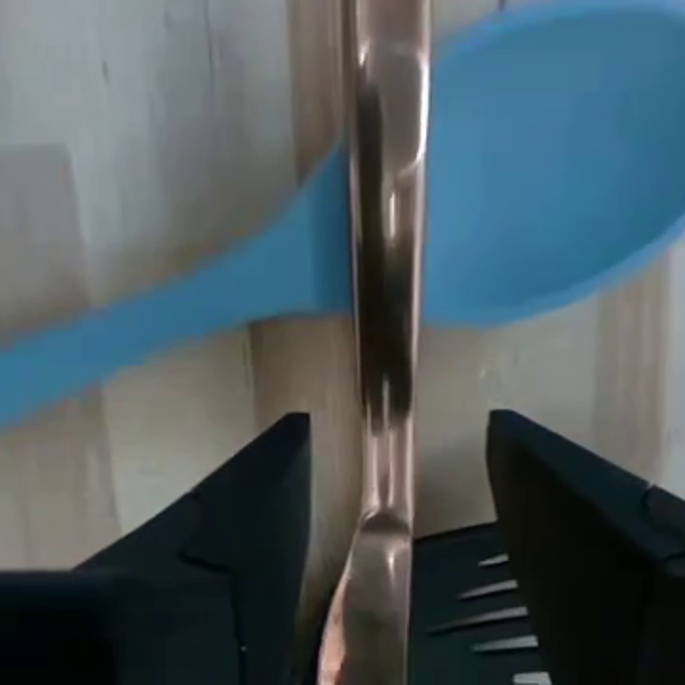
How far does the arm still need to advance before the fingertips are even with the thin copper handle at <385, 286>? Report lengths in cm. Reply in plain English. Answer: Along the gripper's pointing direction, the thin copper handle at <385, 286> lies ahead of the fingertips by 1.3 cm.
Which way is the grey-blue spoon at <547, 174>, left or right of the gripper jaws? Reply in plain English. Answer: Horizontally, the grey-blue spoon at <547, 174> is offset from the gripper to the right.
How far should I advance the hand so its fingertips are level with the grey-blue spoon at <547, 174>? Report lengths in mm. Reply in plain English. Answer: Along where the gripper points, the separation between its tips and the grey-blue spoon at <547, 174> is 25 mm.
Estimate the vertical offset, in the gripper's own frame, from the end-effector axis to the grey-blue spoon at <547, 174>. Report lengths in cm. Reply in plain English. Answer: The up/down offset of the grey-blue spoon at <547, 174> from the tool axis, in the gripper's own frame, is 4.4 cm up.
